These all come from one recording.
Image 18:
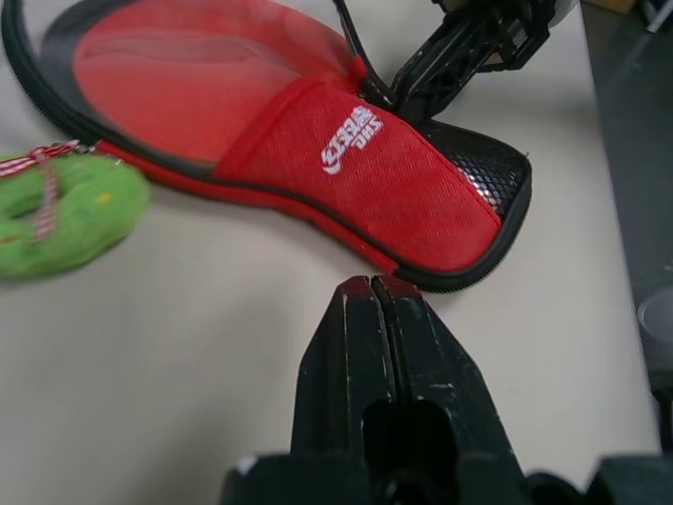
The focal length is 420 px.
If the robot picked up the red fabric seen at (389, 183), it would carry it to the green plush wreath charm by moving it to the left in the frame.
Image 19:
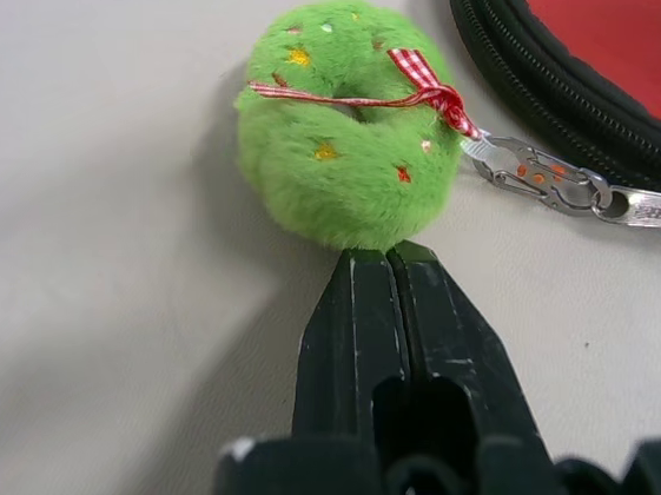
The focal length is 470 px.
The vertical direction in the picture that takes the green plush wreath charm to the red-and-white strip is up.
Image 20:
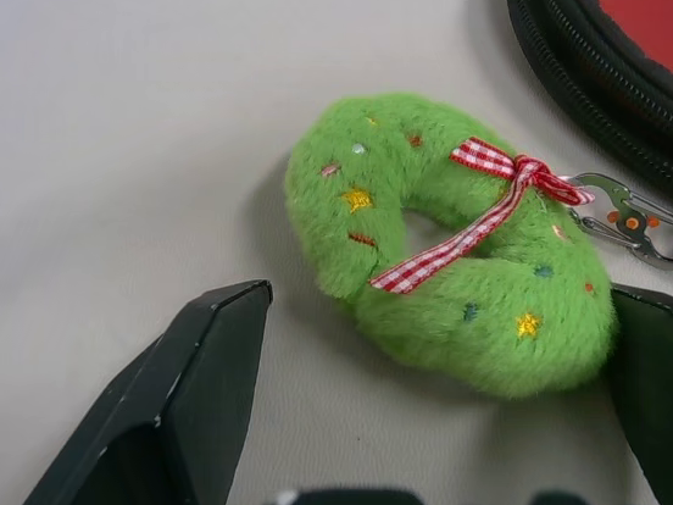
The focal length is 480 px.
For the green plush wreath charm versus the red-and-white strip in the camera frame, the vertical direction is down.
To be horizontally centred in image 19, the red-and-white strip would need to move left.
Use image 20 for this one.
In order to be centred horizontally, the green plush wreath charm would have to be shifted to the left.
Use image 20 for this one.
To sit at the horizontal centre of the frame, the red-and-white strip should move left.
